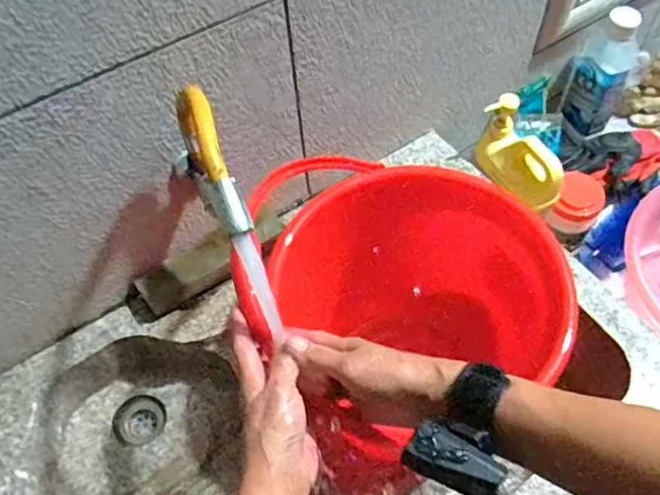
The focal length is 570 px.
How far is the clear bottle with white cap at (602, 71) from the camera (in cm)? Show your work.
Edge pixels: (634, 7), (571, 128)
True span ≈ 23.8 cm
Span in the image = sqrt((634 - 571)^2 + (128 - 7)^2) = 136 px
Distance from the camera = focal length * true span / span in the image = 570 * 23.8 / 136 = 99.8 cm
